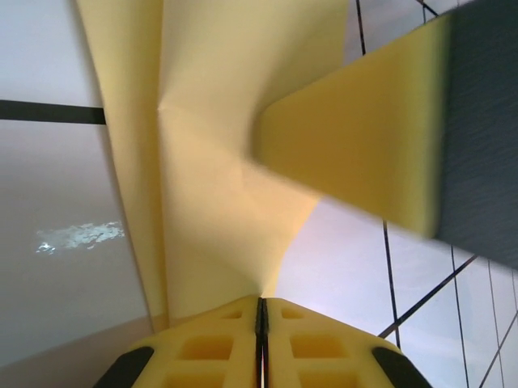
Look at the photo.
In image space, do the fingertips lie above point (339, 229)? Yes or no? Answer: No.
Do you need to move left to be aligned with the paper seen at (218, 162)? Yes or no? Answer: Yes
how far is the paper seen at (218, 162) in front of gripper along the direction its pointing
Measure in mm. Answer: 12mm along the approach axis.
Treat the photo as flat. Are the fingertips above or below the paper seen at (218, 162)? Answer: The fingertips appear below the paper seen at (218, 162) in the photo.
